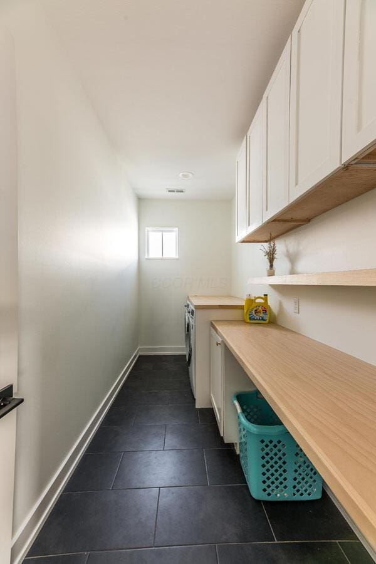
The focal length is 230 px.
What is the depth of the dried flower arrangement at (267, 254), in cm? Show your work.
Opposite edges: (270, 233), (267, 276)
True size ≈ 37.9 cm
Size in the image = √((270 − 267)² + (276 − 233)²) = 43 px
Depth = focal length × true size / size in the image = 230 × 37.9 / 43 = 202.7 cm
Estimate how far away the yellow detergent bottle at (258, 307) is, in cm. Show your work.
Opposite edges: (264, 294), (264, 323)
True size ≈ 27.6 cm
Size in the image = 323 − 294 = 29 px
Depth = focal length × true size / size in the image = 230 × 27.6 / 29 = 218.9 cm
